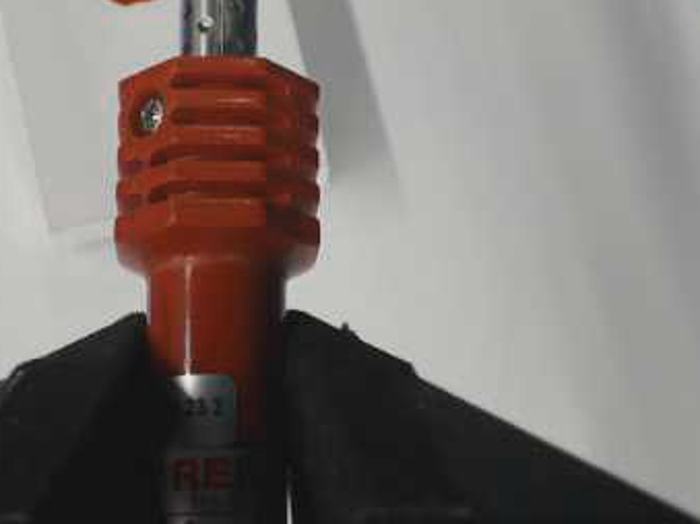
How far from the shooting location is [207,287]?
0.15 meters

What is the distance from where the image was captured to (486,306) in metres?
0.27

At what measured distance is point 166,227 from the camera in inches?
5.76

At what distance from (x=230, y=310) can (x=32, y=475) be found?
0.200ft

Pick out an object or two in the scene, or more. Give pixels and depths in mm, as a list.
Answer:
- soldering iron (215, 201): 148 mm

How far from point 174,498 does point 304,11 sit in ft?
0.51

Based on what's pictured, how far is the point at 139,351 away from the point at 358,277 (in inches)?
5.02

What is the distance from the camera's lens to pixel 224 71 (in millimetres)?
152

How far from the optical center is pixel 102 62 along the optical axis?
10.05 inches

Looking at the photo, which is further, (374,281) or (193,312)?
(374,281)

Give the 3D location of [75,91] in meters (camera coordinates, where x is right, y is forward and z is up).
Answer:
(-0.052, 0.254, 0.033)

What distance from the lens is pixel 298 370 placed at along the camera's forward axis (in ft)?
0.44

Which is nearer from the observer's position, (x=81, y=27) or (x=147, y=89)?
(x=147, y=89)

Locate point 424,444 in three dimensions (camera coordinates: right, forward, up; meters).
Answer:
(0.005, 0.098, -0.013)

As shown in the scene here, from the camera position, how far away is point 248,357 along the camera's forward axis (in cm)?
14.7

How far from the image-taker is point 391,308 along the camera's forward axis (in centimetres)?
26.7

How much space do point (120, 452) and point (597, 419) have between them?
0.16 metres

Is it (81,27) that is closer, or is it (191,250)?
(191,250)
